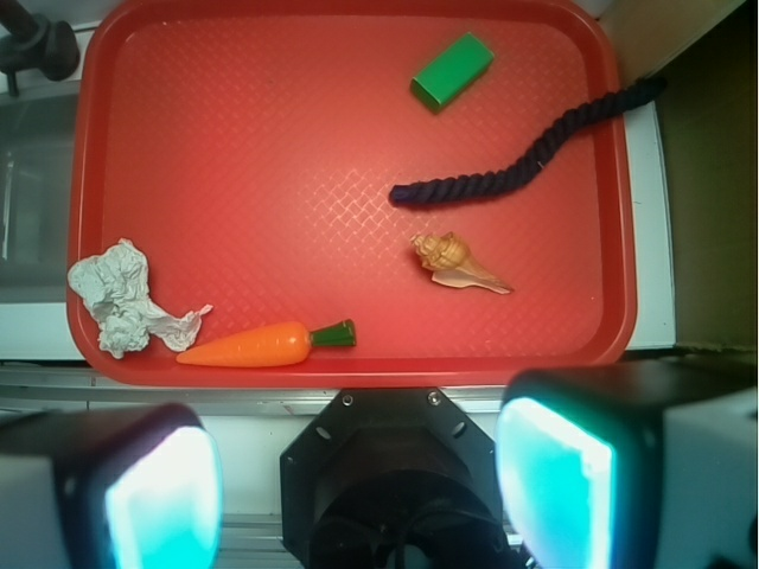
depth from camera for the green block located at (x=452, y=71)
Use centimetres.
28.2 centimetres
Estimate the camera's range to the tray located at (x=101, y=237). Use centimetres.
28.0 centimetres
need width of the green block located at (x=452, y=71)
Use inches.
1.3 inches
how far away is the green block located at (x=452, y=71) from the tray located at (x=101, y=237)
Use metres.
0.287 metres
